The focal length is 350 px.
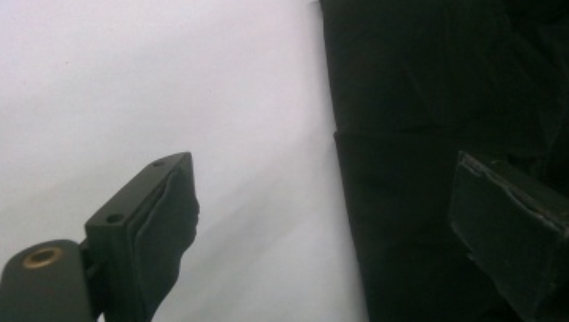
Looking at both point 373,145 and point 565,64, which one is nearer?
point 373,145

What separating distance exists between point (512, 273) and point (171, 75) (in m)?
0.155

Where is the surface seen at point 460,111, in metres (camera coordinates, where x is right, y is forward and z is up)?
(0.086, 0.166, 0.024)

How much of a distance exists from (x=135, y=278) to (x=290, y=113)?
119 millimetres

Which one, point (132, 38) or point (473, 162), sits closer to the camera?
point (473, 162)

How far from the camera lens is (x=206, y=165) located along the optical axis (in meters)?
0.152

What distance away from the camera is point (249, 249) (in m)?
0.141

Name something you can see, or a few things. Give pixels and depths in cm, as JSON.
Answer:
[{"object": "cloth", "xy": [442, 80], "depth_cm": 16.9}]

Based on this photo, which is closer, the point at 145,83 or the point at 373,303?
the point at 373,303

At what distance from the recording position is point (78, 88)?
156 mm

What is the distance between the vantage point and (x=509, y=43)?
0.593ft

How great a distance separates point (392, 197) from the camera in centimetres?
14.0

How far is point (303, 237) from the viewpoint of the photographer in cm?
14.7

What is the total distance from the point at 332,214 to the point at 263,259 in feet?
0.117

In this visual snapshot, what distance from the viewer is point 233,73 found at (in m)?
0.174

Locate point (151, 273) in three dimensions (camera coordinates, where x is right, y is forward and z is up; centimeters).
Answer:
(-2.7, 7.1, -2.3)

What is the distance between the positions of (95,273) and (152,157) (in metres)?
0.092

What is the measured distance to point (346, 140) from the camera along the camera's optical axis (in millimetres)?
155
